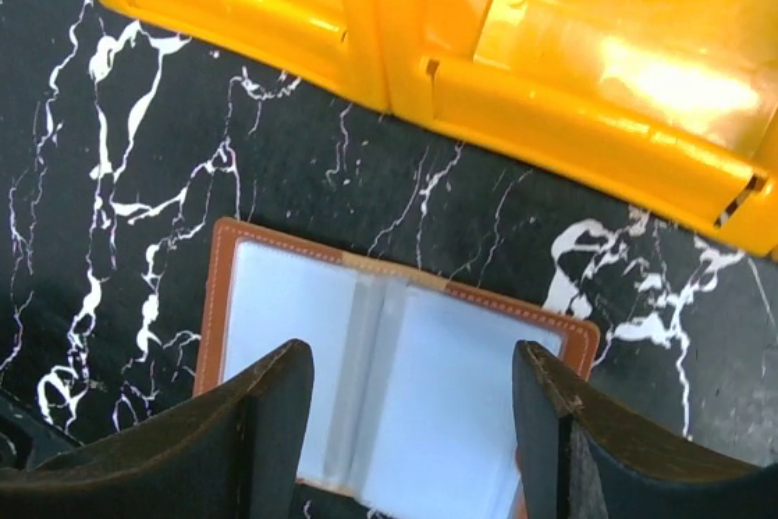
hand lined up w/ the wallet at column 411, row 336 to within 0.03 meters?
No.

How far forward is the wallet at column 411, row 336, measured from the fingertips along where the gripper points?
0.048 meters.

